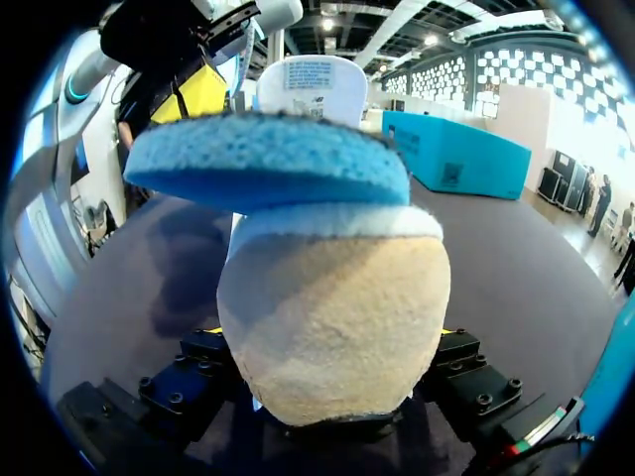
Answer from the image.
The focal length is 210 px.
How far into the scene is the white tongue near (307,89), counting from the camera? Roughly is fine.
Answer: 0.11 meters
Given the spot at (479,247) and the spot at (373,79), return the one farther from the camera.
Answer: The spot at (373,79)
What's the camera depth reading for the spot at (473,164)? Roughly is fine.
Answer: 0.32 meters
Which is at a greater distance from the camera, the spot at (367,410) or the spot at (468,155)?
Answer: The spot at (468,155)
